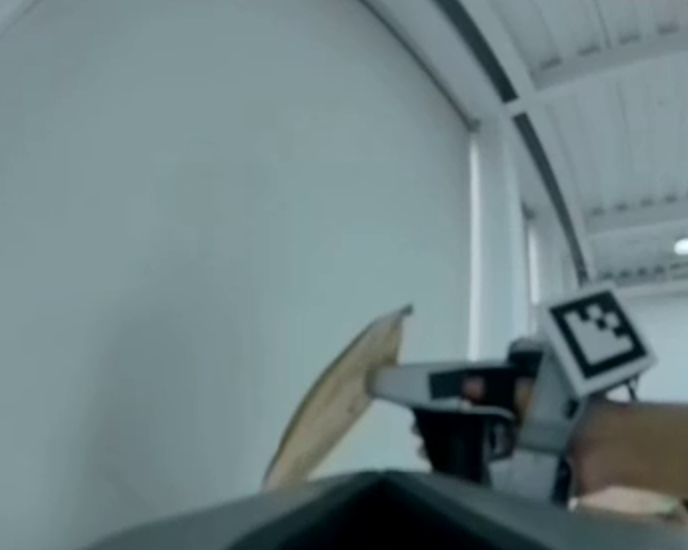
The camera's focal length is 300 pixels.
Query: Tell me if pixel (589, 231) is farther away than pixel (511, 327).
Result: Yes.
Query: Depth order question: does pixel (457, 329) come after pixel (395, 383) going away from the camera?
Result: Yes.
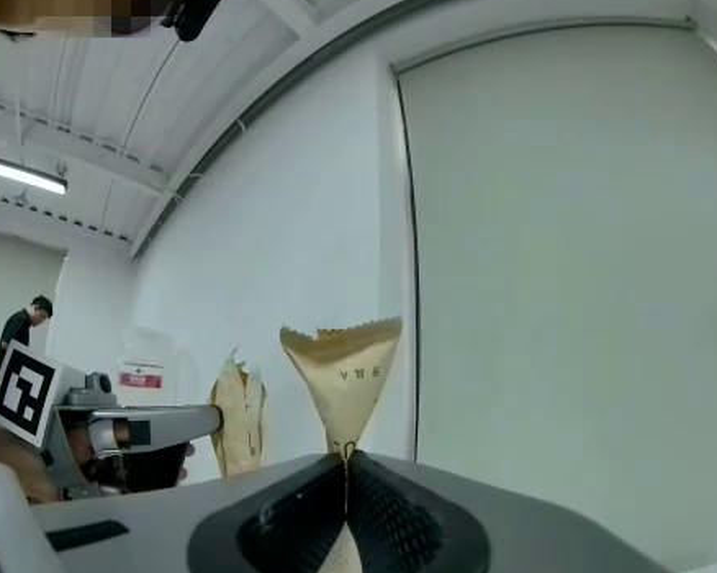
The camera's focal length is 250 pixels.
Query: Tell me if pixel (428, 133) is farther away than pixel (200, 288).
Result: No.
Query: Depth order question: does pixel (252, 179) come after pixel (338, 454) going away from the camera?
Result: Yes.
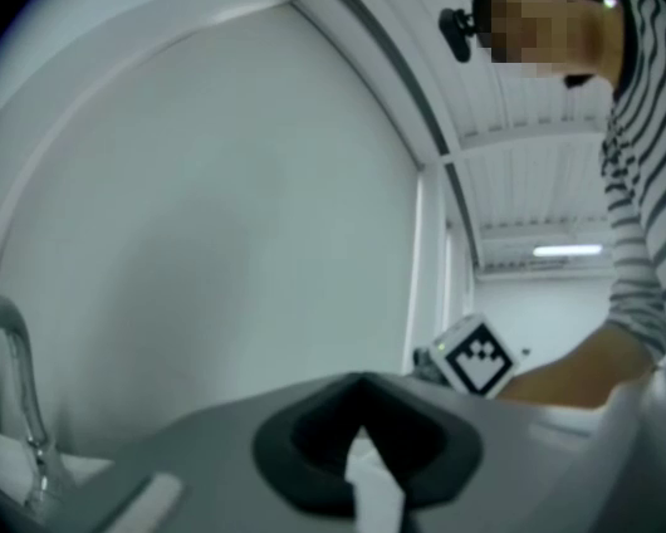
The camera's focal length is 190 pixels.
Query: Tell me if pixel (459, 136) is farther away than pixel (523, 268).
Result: No.
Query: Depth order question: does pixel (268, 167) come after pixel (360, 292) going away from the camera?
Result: No.
